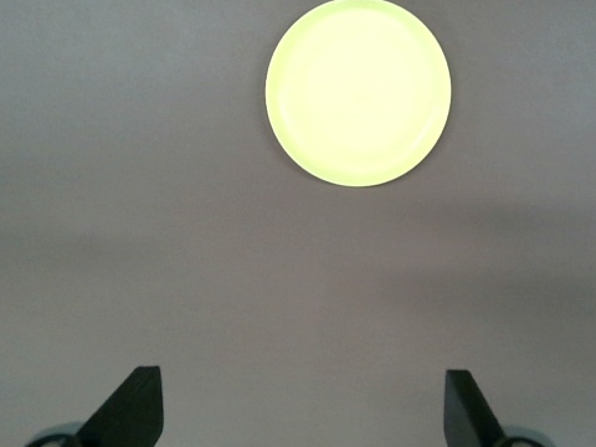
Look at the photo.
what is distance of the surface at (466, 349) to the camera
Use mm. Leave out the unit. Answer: 535
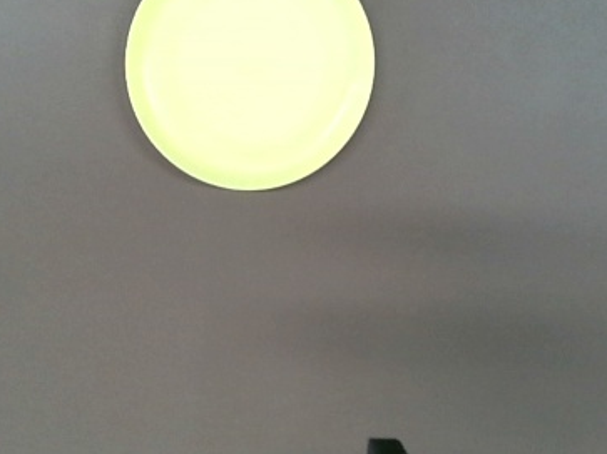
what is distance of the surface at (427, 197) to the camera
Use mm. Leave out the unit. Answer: 532
